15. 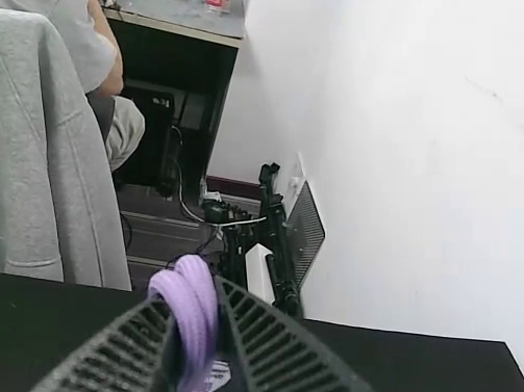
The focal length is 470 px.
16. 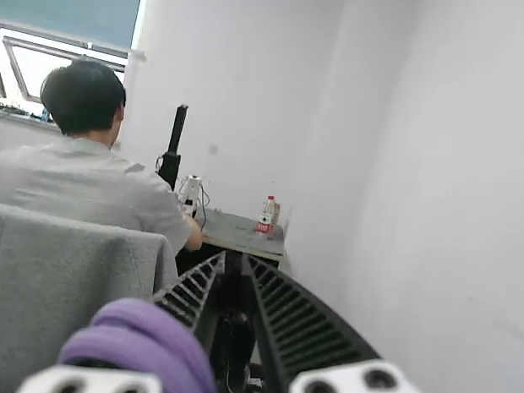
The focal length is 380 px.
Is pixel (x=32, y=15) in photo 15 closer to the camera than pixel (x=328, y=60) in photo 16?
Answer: yes
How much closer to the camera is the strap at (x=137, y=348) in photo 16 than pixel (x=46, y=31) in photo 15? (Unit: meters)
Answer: 0.46 meters
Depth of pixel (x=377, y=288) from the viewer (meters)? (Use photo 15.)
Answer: 1.00 meters
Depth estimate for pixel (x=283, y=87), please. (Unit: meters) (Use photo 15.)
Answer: 1.81 meters
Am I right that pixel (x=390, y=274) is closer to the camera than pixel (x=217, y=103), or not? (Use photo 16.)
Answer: yes
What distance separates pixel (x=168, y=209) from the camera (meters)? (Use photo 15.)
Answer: 1.87 meters
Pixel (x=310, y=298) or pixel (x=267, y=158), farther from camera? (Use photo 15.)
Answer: pixel (x=267, y=158)
